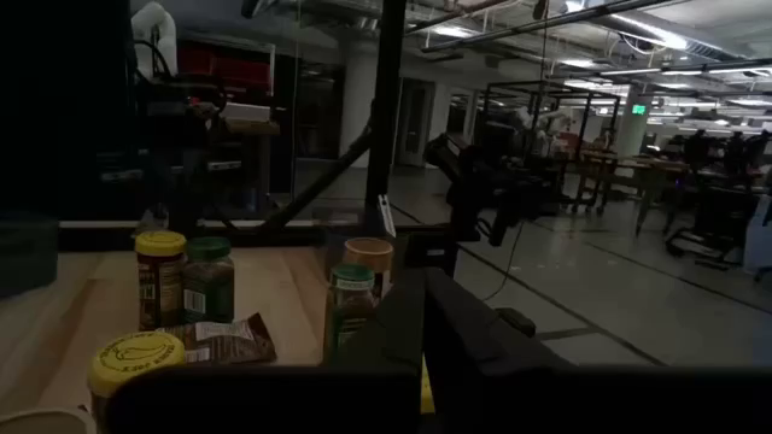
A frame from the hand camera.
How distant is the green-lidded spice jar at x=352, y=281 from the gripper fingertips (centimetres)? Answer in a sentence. From the end effector fingertips to the green-lidded spice jar at x=352, y=281 it is 28.3 cm.
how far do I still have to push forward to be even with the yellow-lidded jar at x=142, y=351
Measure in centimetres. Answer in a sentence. Only counting the approach direction, the yellow-lidded jar at x=142, y=351 is forward of the fingertip plane by 10.5 cm.
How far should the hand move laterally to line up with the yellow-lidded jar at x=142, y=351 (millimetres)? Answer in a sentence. The off-center distance of the yellow-lidded jar at x=142, y=351 from the gripper centerline is 166 mm left.
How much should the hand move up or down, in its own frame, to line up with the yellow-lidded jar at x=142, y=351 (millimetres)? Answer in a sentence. The gripper's vertical error to the yellow-lidded jar at x=142, y=351, expressed in its own frame, is 106 mm down.
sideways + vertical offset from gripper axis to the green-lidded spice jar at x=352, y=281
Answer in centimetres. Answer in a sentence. The in-plane displacement from the gripper axis to the green-lidded spice jar at x=352, y=281 amounts to 4.6 cm left and 13.3 cm down.
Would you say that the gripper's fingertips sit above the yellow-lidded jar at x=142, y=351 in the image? Yes.
